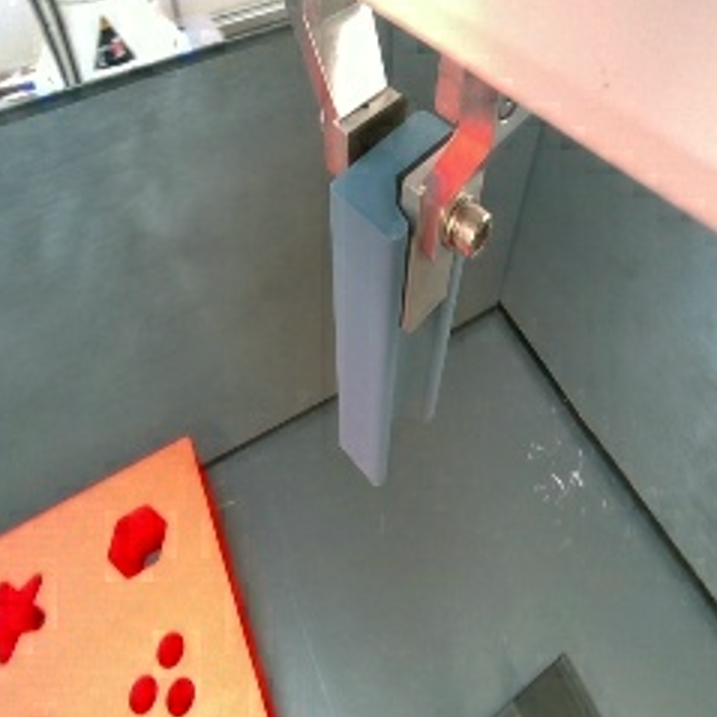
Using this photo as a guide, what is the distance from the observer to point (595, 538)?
34.0 centimetres

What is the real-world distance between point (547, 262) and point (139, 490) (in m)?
0.351

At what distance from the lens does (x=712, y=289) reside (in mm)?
333

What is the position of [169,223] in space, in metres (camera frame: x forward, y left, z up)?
(0.332, 0.133, 0.071)

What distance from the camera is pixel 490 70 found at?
7.2 centimetres

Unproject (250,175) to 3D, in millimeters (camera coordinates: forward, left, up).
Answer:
(347, 79, 101)

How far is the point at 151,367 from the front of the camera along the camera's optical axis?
337 mm

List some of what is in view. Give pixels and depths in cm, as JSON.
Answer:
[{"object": "board", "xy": [109, 598], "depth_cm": 27.0}]

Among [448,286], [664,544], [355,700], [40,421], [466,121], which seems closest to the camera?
[466,121]

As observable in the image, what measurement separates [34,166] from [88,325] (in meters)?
0.082

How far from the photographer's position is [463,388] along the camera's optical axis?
0.401 meters

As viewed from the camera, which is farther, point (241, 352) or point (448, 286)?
point (241, 352)

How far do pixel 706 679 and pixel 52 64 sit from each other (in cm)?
65.2

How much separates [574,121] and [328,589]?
0.979ft

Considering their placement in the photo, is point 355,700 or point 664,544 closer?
point 355,700

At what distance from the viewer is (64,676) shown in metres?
0.251

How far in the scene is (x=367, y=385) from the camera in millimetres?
161

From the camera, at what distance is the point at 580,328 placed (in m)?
0.388
